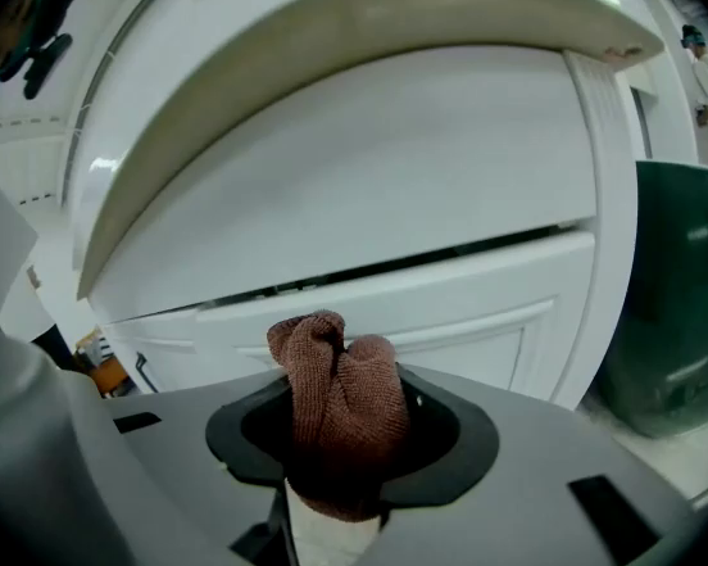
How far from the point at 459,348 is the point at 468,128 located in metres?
0.114

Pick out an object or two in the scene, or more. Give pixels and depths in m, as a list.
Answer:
- brown cloth [341, 399]: 0.079 m

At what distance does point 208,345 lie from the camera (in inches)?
5.45

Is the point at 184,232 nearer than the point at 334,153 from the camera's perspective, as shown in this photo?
No

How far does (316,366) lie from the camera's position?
80 mm

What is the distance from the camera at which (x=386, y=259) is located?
89 mm

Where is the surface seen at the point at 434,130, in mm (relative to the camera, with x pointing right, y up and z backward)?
(32, 60, -61)

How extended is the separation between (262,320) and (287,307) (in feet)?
0.076

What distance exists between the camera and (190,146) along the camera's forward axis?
6.8 cm

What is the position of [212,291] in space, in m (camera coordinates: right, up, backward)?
(-0.098, -0.007, -0.116)

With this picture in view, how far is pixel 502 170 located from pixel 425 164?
0.114 feet

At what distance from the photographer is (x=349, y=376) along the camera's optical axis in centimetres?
8.2

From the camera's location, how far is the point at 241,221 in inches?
3.52

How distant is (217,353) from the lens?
0.140 metres

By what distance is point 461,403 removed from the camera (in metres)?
0.065

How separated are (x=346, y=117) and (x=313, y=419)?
0.126 m
